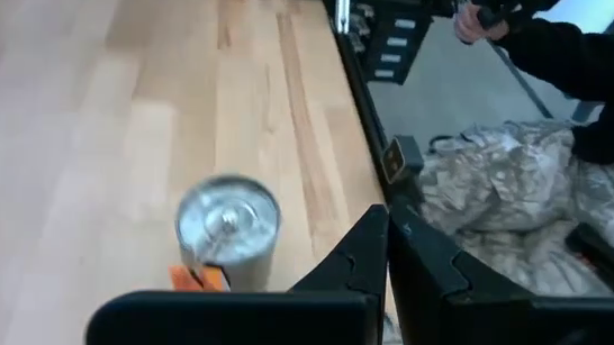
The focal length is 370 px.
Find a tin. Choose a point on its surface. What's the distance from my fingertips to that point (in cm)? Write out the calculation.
Where the fingertips would meet: pixel (384, 220), depth: about 11.0 cm
Tin: pixel (228, 210), depth: about 28.3 cm
Ahead = object depth - fingertip depth = 28.3 - 11.0 = 17.3 cm
Right of the fingertips: about -10.5 cm
Down from the fingertips: about 2.3 cm
Distance = sqrt(ahead^2 + right^2 + down^2) = sqrt(17.3^2 + (-10.5)^2 + 2.3^2) = 20.4 cm
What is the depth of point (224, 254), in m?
0.260
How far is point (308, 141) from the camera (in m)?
0.469
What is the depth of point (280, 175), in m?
0.424
